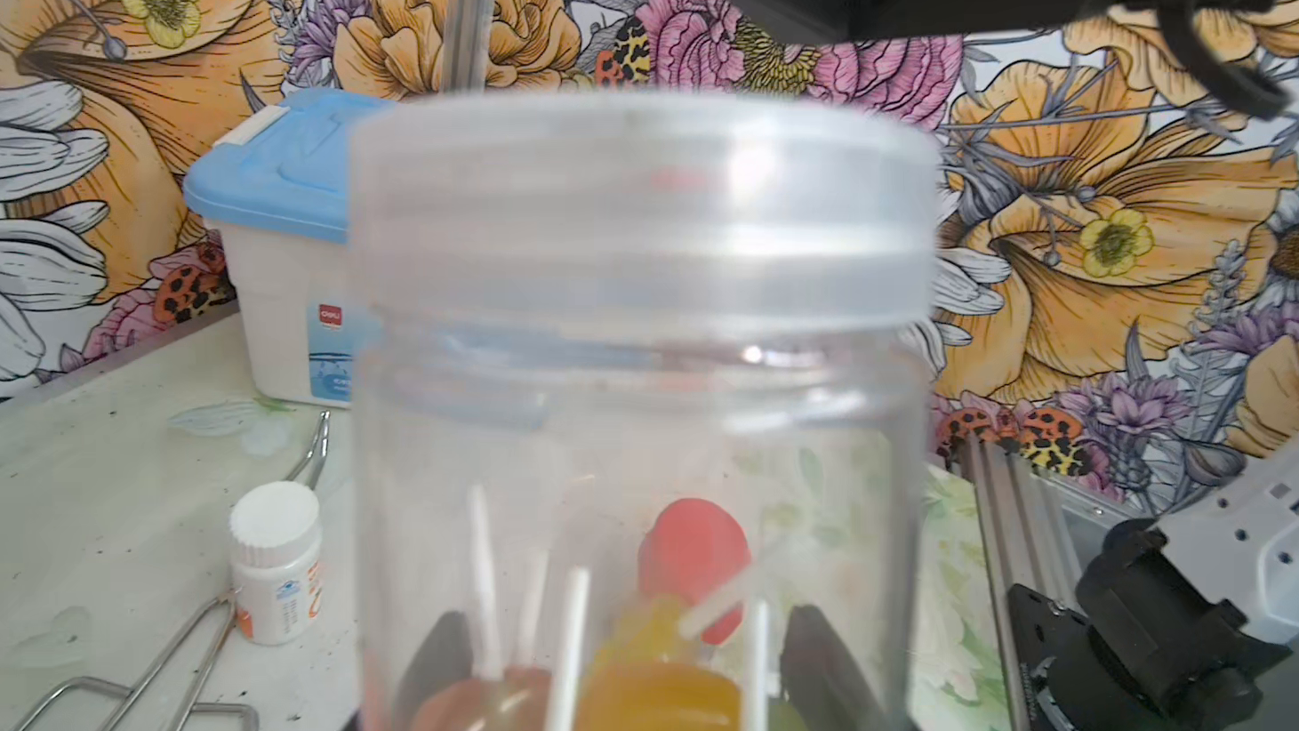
max dimension of the small white bottle: 0.09 m
the candies z-depth: 0.07 m
